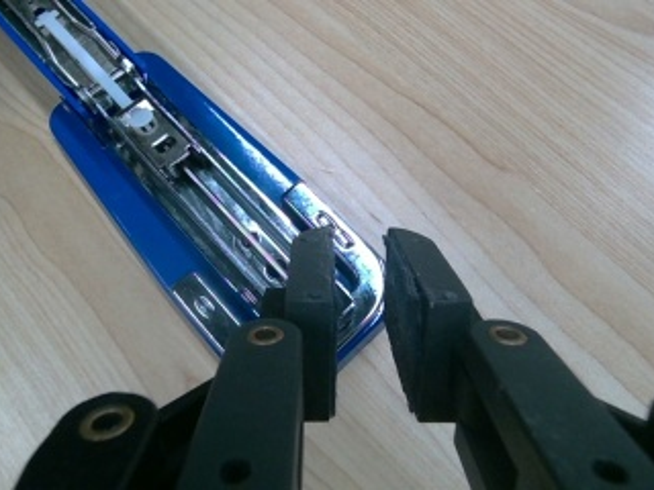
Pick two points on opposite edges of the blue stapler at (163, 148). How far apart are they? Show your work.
Physical span ≈ 5.1 cm
Opposite edges: (105, 208), (210, 102)
Span in pixels = √((210 - 105)² + (208 - 102)²) = 149 px
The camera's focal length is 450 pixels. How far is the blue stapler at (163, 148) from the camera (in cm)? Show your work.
Distance from the camera = focal length · physical span / span in pixels = 450 · 5.1 / 149 = 15.4 cm
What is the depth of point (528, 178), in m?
0.16
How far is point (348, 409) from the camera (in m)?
0.14
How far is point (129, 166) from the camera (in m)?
0.14
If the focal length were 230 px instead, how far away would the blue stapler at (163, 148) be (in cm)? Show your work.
Distance from the camera = focal length · physical span / span in pixels = 230 · 5.1 / 149 = 7.9 cm
